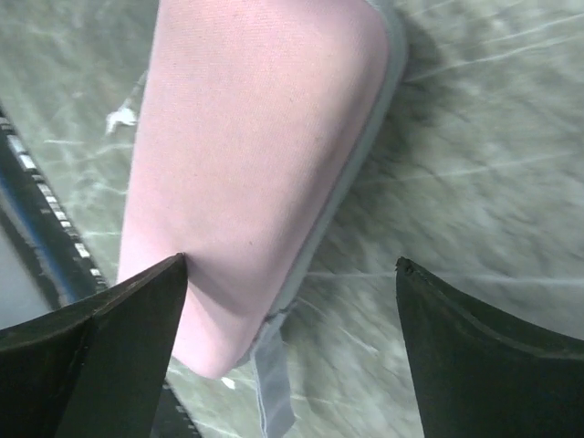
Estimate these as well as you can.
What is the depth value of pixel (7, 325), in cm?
About 49.2 cm
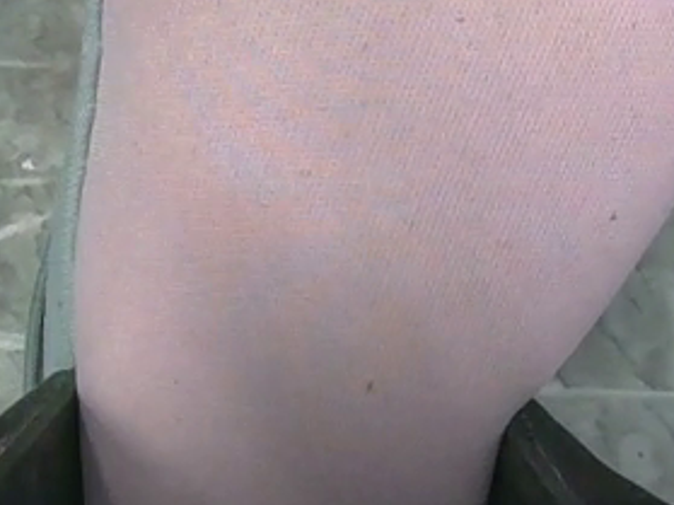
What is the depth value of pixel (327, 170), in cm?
About 11.1 cm
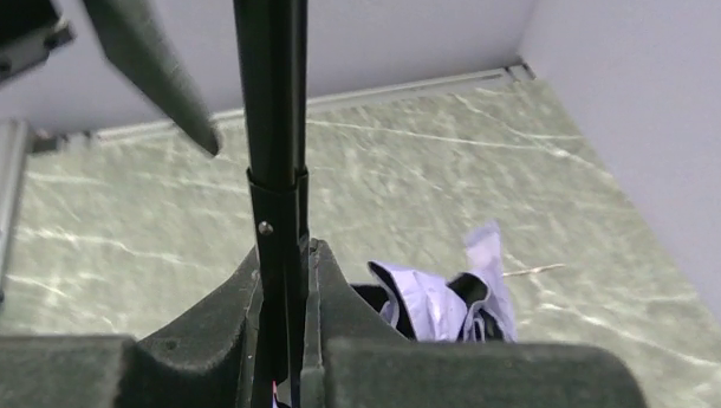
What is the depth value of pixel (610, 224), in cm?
About 60.7 cm
